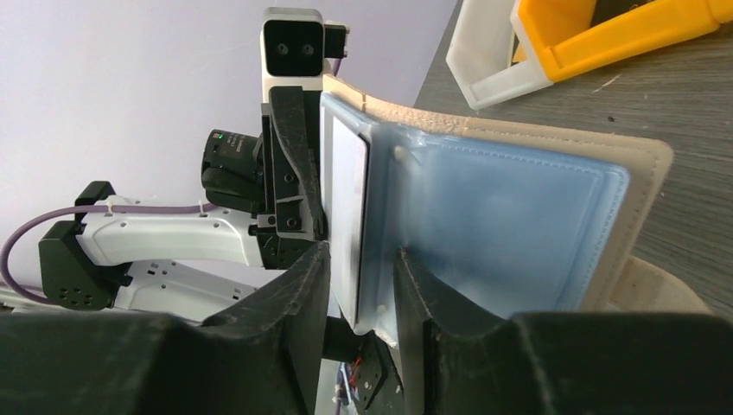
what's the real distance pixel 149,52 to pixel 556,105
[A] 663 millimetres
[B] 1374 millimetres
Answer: A
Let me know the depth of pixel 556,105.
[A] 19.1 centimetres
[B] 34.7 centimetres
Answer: B
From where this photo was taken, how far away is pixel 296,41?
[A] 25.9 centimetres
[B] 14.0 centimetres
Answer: A
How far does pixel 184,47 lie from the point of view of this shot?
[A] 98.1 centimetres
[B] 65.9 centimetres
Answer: B
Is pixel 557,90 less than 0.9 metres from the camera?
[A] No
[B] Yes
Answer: B
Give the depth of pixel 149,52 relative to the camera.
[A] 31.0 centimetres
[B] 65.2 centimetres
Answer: B
